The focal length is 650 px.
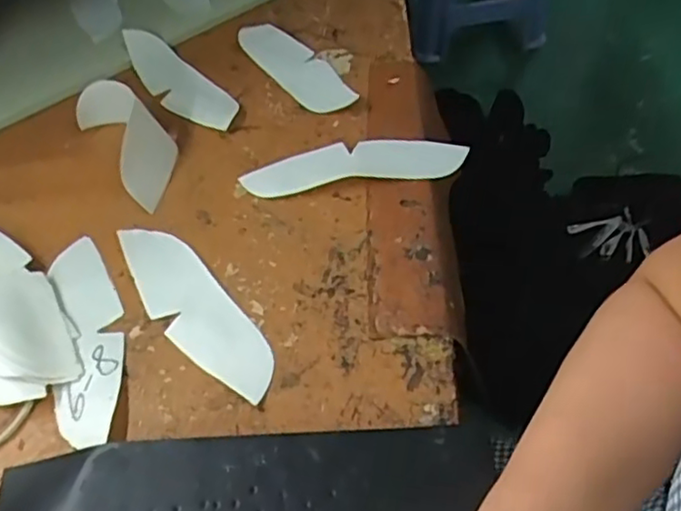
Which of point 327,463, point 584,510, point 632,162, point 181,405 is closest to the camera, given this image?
point 584,510

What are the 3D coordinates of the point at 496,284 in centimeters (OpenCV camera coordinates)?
(28.7, 5.3, 119.1)

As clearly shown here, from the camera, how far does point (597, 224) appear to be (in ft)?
3.918

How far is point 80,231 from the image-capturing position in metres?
0.570

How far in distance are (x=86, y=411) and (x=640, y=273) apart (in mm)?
376

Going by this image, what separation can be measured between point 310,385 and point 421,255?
0.446 ft

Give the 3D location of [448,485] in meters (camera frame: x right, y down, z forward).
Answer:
(0.064, 0.136, 0.383)

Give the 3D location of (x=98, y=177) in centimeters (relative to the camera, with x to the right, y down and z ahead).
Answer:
(-22.3, -7.2, 60.3)

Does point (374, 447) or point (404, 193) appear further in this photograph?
point (404, 193)

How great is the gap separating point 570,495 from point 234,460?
0.660 ft

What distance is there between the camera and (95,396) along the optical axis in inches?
18.01

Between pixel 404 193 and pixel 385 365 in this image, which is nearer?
pixel 385 365

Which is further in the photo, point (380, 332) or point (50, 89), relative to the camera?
point (50, 89)

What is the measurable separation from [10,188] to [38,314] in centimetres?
17.8

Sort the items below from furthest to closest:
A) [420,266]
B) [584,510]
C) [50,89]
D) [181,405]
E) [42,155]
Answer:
[50,89], [42,155], [420,266], [181,405], [584,510]

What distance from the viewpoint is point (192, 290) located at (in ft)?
1.700

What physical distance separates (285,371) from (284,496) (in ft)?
0.327

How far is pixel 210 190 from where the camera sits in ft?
1.947

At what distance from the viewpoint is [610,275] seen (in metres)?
1.189

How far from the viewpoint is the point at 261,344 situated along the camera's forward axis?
1.576 feet

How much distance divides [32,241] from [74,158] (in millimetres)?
103

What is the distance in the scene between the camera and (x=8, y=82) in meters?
0.754

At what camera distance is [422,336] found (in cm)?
46.7
